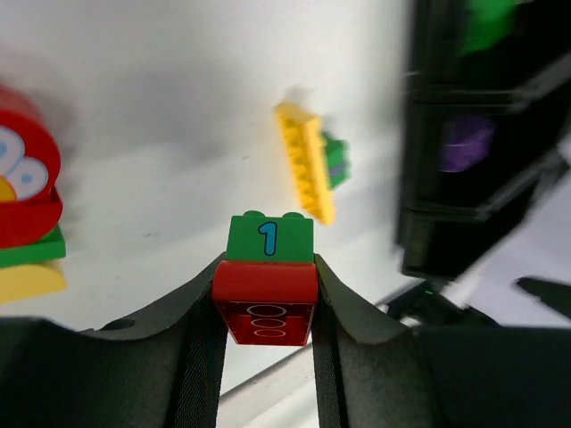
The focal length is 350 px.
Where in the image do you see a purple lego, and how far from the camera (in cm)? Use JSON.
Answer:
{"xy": [464, 144], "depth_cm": 31.3}

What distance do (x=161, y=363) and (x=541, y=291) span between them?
0.635 ft

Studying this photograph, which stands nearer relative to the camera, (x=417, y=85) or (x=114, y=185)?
(x=114, y=185)

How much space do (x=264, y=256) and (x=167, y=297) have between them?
0.116ft

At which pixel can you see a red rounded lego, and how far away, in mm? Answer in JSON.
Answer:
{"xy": [27, 178], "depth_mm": 131}

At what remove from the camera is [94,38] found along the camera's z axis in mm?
147

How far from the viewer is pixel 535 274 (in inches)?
27.80

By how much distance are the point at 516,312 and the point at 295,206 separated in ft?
2.40

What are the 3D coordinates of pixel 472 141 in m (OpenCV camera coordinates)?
(0.171, -0.068, 0.315)

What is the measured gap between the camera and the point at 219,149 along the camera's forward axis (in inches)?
8.41

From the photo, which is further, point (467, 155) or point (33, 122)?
point (467, 155)

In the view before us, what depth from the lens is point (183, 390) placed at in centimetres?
7.7

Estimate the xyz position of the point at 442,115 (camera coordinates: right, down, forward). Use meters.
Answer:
(0.123, -0.079, 0.270)

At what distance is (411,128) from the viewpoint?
313 millimetres

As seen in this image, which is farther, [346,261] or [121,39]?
[346,261]

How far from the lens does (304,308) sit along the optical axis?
0.373ft

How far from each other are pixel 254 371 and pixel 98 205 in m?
0.29

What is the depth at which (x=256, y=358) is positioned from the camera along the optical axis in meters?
0.38

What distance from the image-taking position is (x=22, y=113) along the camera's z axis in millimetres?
123
